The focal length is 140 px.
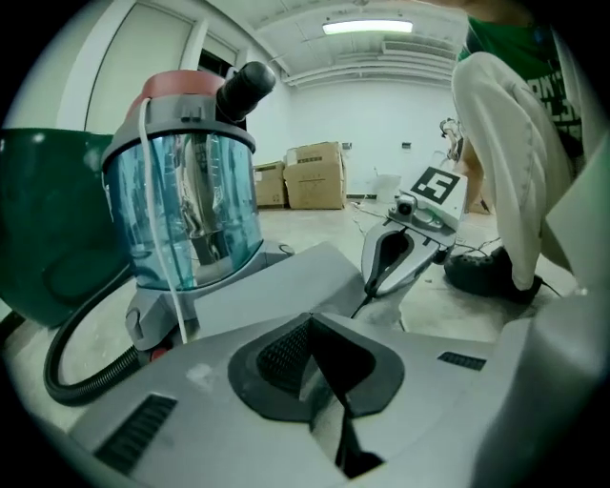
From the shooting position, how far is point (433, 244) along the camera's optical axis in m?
0.141

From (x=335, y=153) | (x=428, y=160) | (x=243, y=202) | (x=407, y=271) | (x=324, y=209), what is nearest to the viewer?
(x=407, y=271)

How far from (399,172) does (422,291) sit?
2876mm

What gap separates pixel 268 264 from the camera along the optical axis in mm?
287

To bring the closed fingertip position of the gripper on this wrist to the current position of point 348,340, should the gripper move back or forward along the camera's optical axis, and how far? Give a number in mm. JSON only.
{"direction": "back", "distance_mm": 40}

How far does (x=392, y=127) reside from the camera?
6.600 feet

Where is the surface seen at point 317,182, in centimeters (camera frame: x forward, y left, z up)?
(136.6, -9.6, 60.6)

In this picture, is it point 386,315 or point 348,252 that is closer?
point 386,315

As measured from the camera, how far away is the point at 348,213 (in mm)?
1238

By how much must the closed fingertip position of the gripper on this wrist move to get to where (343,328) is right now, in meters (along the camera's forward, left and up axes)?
(-0.030, -0.014, 0.001)

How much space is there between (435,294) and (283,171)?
157.8 cm

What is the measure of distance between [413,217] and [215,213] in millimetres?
278

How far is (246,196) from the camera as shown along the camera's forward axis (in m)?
0.255

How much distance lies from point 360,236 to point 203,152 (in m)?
0.639

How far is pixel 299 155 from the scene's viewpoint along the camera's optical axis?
1.328 m

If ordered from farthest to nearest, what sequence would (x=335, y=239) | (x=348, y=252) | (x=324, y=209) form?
(x=324, y=209)
(x=335, y=239)
(x=348, y=252)

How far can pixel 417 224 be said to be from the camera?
0.159 m

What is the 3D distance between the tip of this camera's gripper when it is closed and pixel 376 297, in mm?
80

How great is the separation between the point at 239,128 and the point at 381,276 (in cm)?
29.6

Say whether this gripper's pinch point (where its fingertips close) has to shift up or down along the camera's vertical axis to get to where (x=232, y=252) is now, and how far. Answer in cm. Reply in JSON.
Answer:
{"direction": "up", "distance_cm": 3.9}

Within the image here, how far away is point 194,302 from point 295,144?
330.8 cm

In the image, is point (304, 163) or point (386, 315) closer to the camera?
point (386, 315)

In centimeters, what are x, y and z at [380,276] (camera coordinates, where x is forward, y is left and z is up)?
(15.4, -8.4, -3.9)

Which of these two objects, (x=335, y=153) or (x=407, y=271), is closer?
(x=407, y=271)

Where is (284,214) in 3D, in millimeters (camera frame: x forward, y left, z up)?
(1319, 222, 266)

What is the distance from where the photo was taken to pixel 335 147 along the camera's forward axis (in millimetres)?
1207

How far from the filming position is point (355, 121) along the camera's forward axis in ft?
7.153
